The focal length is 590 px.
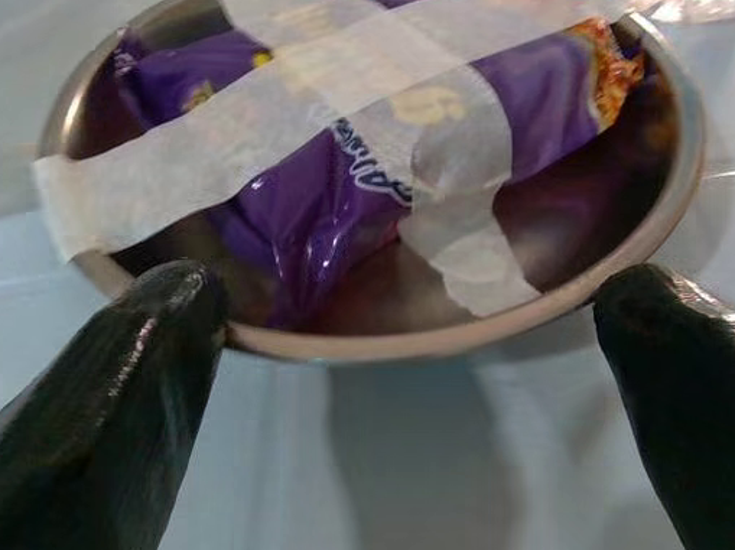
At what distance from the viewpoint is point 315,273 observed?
0.430ft

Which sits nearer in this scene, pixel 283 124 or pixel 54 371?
pixel 54 371

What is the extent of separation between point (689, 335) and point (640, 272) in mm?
17

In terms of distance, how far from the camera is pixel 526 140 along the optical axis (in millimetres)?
148

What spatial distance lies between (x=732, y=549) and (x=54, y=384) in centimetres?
7.9

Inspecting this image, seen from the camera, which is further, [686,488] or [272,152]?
[272,152]

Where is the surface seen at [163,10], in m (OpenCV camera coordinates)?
(-0.065, -0.085, 0.185)

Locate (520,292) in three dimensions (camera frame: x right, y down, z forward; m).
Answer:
(0.037, 0.004, 0.142)

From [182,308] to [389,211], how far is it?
2.48 inches

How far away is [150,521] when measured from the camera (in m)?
0.07

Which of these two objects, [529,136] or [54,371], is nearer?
[54,371]

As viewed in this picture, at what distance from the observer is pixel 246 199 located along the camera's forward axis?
0.13m

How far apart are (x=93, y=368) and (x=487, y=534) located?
87mm

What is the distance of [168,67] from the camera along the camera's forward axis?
0.519ft

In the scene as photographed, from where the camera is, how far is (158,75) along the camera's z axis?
158 millimetres

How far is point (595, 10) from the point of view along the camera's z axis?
166 mm

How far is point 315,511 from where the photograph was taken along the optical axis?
123 millimetres
